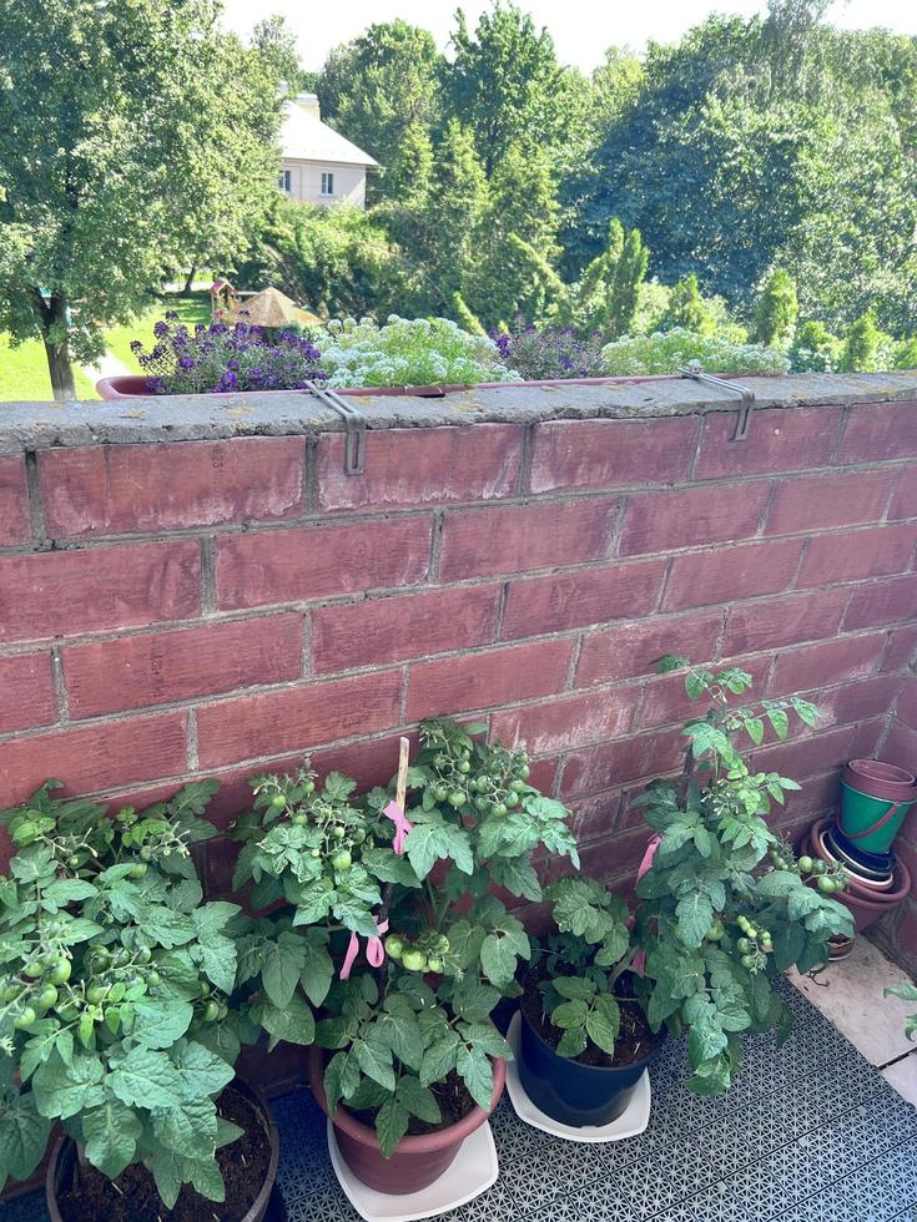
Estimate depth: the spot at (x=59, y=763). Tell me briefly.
1.1 m.
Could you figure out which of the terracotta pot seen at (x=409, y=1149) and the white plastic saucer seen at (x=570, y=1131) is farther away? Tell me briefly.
the white plastic saucer
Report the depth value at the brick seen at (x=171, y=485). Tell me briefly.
Around 1.0 m.
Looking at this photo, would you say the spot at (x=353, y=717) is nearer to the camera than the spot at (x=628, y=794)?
yes
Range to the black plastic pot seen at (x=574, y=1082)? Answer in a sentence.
That's 1.3 m.
